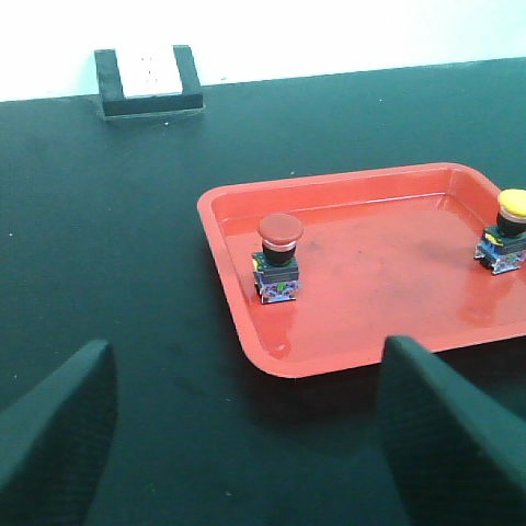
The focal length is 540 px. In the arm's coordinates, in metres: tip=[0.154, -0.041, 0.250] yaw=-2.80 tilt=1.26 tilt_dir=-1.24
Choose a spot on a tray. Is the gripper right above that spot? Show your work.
Tray: at (388, 267)
Spot straight below the gripper: below the image
Gap right in the image ≈ 0.149 m
Gap up in the image ≈ 0.313 m
Image right, in the arm's axes = (cos(yaw), sin(yaw)) = (cos(-2.80), sin(-2.80)) = (-0.942, -0.335)
Image up, in the arm's axes = (-sin(yaw), cos(yaw)) = (0.335, -0.942)
Move = gap right * image right + gap up * image up = 0.149 * (-0.942, -0.335) + 0.313 * (0.335, -0.942) = (-0.036, -0.345) m
Goal = tip + move = (0.154, -0.041) + (-0.036, -0.345) = (0.118, -0.386) m
Length of the move = sqrt((-0.036)^2 + (-0.345)^2) = 0.347 m
Lined up (within 0.02 m)? 0.347 >= 0.02, so no
